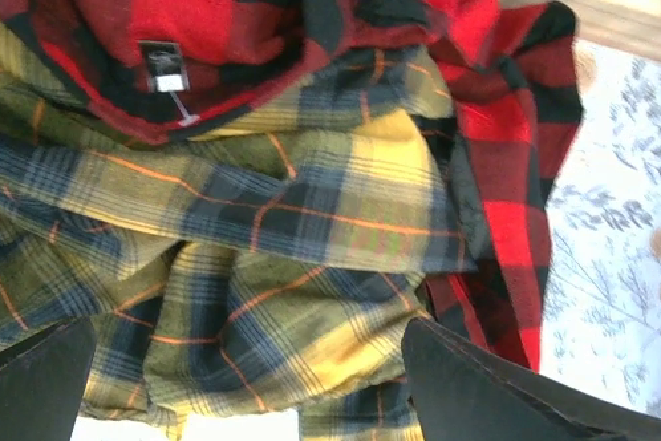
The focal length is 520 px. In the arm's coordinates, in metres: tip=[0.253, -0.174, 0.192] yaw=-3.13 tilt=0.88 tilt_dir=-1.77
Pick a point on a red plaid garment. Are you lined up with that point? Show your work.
Red plaid garment: pixel (258, 12)
Going straight down, the gripper lands at: (188, 295)
Gap right in the image ~ 0.018 m
Gap up in the image ~ 0.119 m
Image right, in the arm's axes = (cos(yaw), sin(yaw)) = (cos(-3.13), sin(-3.13)) = (-1.000, -0.012)
Image up, in the arm's axes = (-sin(yaw), cos(yaw)) = (0.012, -1.000)
Move = gap right * image right + gap up * image up = 0.018 * (-1.000, -0.012) + 0.119 * (0.012, -1.000) = (-0.017, -0.119) m
New position = tip + move = (0.253, -0.174) + (-0.017, -0.119) = (0.236, -0.293) m
Distance to move = sqrt((-0.017)**2 + (-0.119)**2) = 0.120 m
Lined up (within 0.02 m)? 0.120 >= 0.02, so no
